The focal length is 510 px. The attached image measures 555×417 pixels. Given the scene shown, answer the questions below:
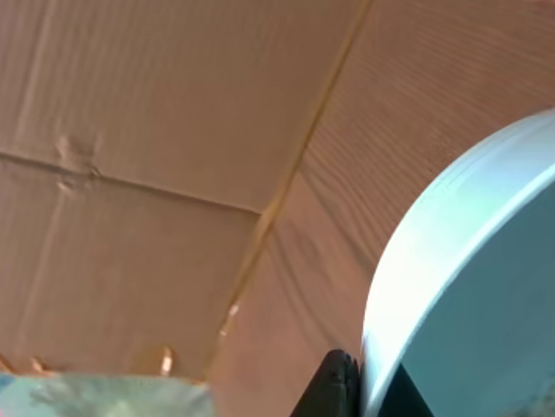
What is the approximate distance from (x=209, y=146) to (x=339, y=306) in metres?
0.18

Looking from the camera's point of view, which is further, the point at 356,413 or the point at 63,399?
the point at 63,399

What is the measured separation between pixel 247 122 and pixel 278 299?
0.16m

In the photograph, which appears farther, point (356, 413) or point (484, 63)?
point (484, 63)

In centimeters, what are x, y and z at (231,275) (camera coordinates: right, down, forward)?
(-4.4, 6.7, 52.5)

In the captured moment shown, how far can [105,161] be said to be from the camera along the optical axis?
1.431 ft

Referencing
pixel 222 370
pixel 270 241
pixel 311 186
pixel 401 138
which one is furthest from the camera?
pixel 222 370

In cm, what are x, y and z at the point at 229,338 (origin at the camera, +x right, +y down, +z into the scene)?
(-4.7, 13.3, 53.7)

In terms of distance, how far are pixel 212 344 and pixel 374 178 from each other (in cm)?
29.8

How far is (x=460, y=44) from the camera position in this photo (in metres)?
0.30

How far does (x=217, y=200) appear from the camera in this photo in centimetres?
47.9

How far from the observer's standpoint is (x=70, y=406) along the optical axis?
566mm

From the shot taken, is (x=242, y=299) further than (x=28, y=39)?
Yes

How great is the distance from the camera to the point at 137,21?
389 millimetres

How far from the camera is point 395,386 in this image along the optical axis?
74 mm

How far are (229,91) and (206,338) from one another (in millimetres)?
266

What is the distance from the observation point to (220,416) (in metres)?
0.52

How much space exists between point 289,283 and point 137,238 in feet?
0.47

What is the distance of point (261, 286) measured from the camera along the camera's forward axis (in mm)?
494

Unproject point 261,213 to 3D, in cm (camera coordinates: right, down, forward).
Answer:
(-1.4, 0.4, 49.8)

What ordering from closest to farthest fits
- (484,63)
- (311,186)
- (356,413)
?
(356,413) < (484,63) < (311,186)

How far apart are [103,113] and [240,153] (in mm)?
114

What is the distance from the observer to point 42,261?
18.32 inches
